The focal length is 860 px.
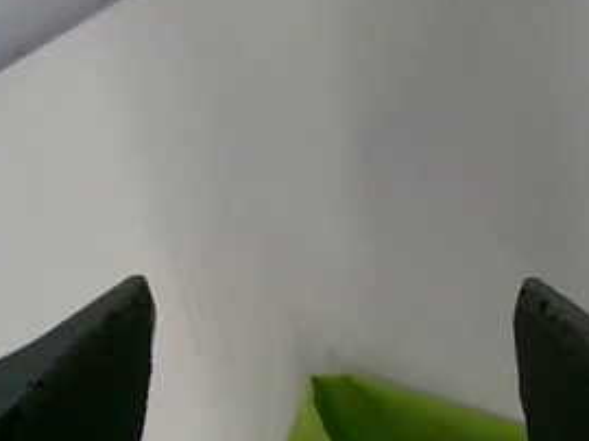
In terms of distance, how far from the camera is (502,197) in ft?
0.80

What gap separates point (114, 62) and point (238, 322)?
106 millimetres

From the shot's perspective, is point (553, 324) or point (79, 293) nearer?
point (553, 324)

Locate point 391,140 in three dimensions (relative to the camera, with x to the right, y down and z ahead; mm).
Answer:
(30, -25, 261)

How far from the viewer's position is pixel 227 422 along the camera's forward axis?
10.95 inches

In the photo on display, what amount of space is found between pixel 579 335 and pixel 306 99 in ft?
0.55

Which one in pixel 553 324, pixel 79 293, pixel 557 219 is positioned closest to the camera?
pixel 553 324

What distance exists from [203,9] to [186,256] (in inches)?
3.33

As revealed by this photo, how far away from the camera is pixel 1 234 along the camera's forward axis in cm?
32.9

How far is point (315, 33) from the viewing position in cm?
27.5

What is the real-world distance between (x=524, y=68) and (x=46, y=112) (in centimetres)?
17.7

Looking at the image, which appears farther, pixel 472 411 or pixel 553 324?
pixel 472 411

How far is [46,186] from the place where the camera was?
0.32 m

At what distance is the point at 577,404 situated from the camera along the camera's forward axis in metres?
0.11

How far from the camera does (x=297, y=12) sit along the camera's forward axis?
0.28m

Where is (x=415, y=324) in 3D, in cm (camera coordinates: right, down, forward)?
(3.7, 3.1, 25.2)

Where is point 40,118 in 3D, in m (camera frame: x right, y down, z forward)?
(-0.095, -0.038, 0.325)

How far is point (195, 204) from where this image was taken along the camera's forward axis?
290 millimetres

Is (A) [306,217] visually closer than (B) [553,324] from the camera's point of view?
No

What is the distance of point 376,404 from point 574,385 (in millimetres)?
144

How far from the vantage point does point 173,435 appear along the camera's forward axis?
0.29 metres

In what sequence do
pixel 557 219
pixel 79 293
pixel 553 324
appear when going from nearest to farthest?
pixel 553 324 < pixel 557 219 < pixel 79 293

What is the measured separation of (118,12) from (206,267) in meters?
0.10
